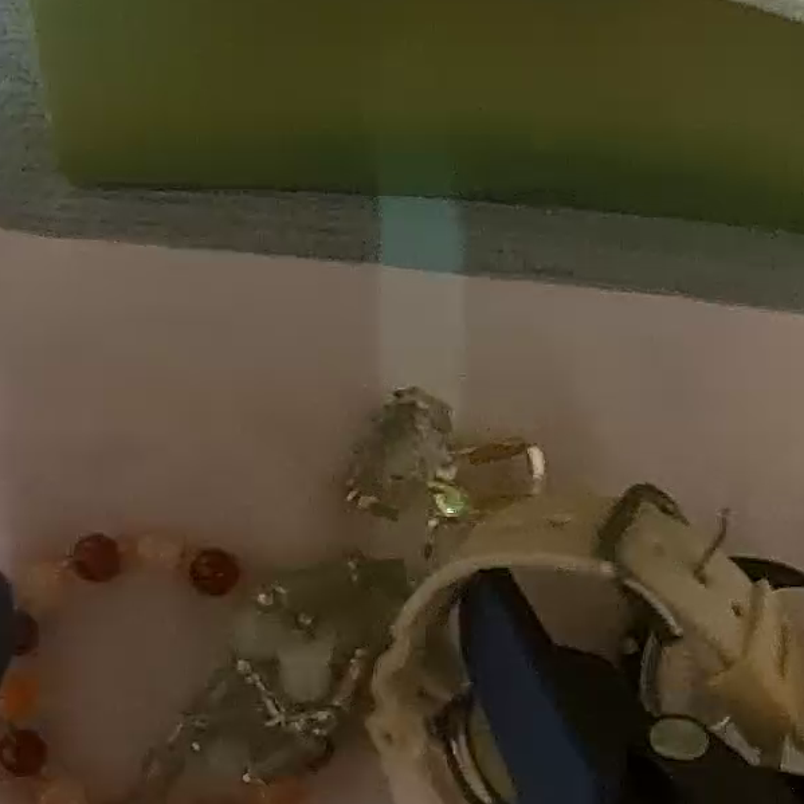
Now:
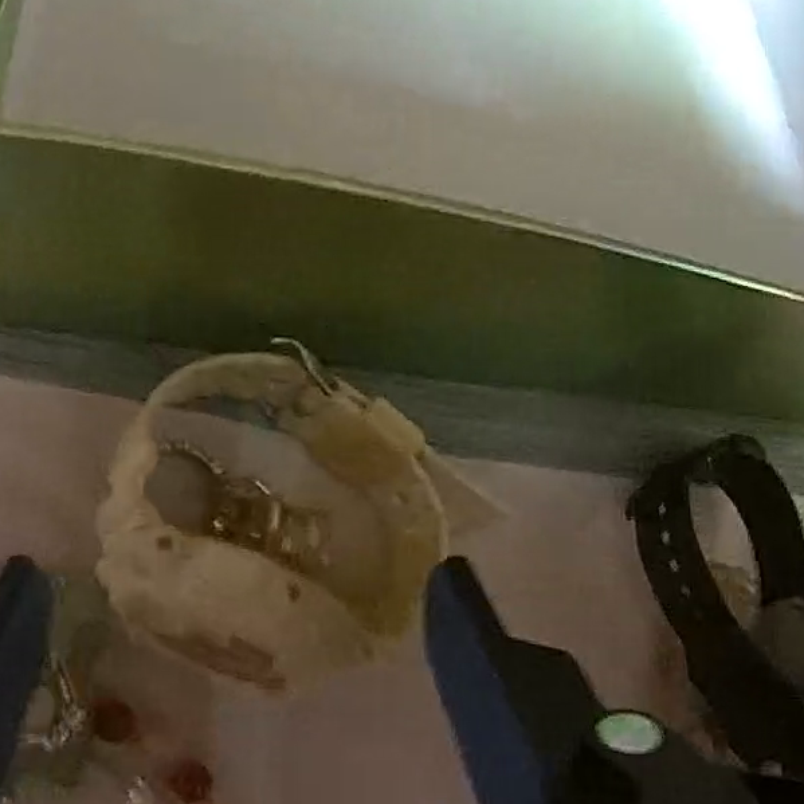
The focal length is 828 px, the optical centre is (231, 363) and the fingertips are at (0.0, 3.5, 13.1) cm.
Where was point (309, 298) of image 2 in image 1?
[428, 110]
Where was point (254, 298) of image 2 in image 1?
[368, 114]
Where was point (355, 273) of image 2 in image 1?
[477, 64]
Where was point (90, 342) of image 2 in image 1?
[202, 196]
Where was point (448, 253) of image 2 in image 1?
[580, 22]
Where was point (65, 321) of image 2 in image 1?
[168, 172]
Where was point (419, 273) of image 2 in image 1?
[549, 56]
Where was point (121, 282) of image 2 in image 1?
[218, 104]
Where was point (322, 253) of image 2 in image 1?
[438, 37]
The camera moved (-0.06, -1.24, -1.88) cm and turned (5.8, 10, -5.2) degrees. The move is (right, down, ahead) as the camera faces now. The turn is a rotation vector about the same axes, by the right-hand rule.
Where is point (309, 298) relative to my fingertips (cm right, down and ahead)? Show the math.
In image 1: (428, 110)
Lens distortion: too large to triangulate
Depth by eye ~ 13.8 cm
Right of the camera = (x - centre x) * depth / focal length = (309 - 231) * 13.8 / 828 = 1.3 cm
Down from the camera = (y - centre y) * depth / focal length = (298 - 363) * 13.8 / 828 = -1.1 cm
Offset = (right, down, depth) - fingertips = (1.3, -1.1, 13.8) - (0.0, 3.5, 13.1) = (1.3, -4.6, 0.7) cm
Between the fingers? no
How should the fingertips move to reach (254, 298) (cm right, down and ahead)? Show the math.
In image 1: (368, 114)
Lens distortion: too large to triangulate
Depth by eye ~ 14.0 cm
Right of the camera = (x - centre x) * depth / focal length = (254 - 231) * 14.0 / 828 = 0.4 cm
Down from the camera = (y - centre y) * depth / focal length = (298 - 363) * 14.0 / 828 = -1.1 cm
Offset = (right, down, depth) - fingertips = (0.4, -1.1, 14.0) - (0.0, 3.5, 13.1) = (0.4, -4.6, 0.9) cm
Between the fingers? no
